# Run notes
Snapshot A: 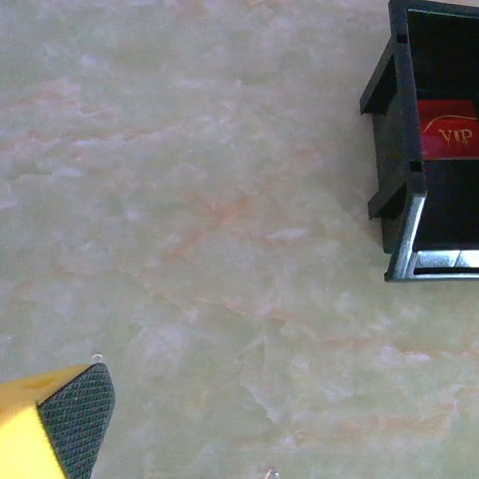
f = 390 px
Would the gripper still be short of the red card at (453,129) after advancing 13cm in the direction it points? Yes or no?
yes
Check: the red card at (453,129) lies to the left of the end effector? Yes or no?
no
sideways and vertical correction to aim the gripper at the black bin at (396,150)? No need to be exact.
It needs 6cm to the right and 0cm up.
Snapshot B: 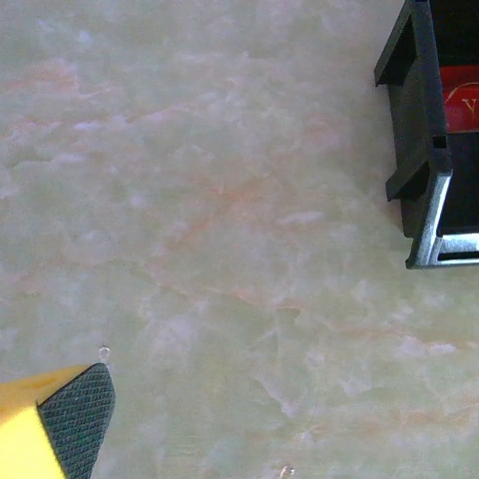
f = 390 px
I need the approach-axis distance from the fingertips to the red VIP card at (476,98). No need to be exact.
That'd be 24cm.
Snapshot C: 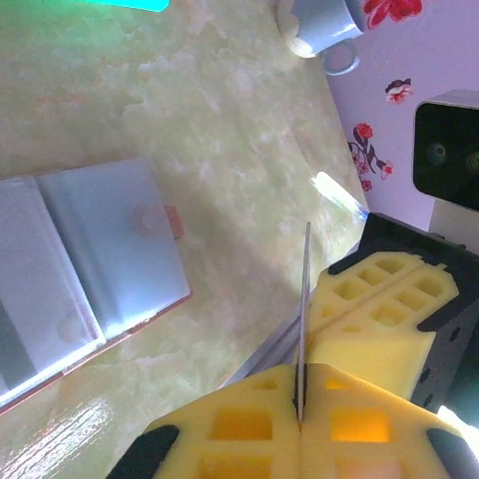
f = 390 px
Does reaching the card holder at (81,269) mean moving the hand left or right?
That's left.
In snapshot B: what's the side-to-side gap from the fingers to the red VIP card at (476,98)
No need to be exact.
13cm to the right, more or less.
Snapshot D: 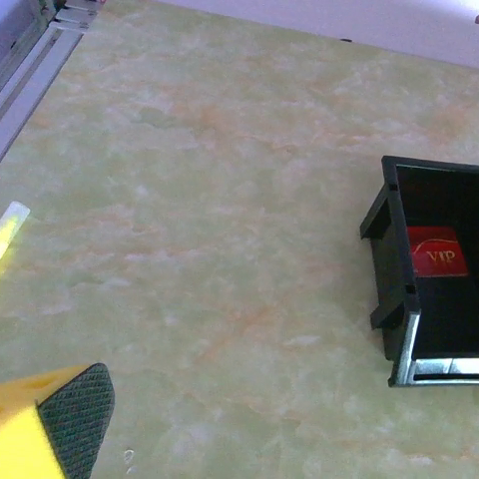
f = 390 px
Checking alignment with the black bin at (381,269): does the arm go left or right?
Right for the black bin at (381,269).
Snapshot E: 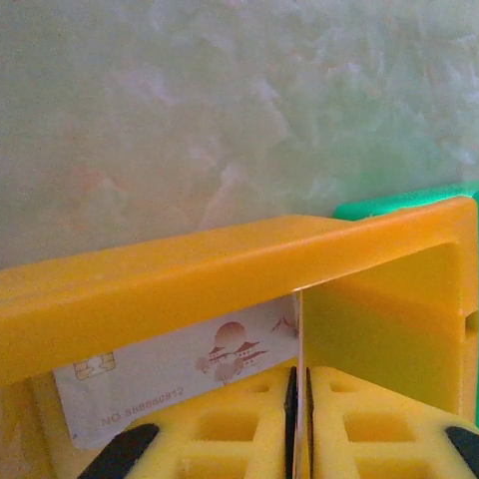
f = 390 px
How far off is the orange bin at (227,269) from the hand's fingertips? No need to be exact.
4cm in a straight line.
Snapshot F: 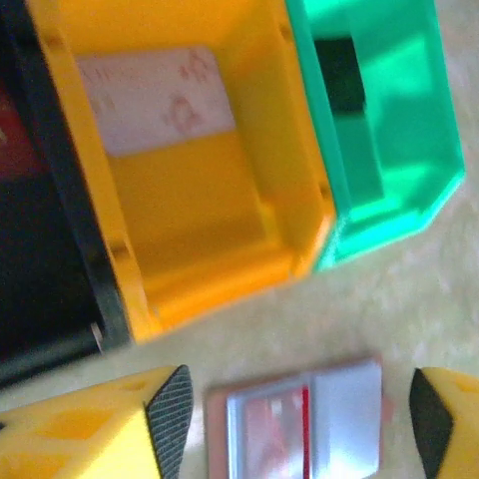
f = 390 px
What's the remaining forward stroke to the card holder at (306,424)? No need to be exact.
The card holder at (306,424): 13cm.
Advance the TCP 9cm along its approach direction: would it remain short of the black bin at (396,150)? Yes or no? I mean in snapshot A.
yes
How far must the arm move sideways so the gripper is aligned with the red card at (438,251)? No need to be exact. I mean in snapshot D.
13cm to the right, approximately.
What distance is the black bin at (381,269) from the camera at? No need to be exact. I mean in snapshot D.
Estimated at 34cm.
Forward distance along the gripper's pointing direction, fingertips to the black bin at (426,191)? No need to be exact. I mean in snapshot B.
12cm.
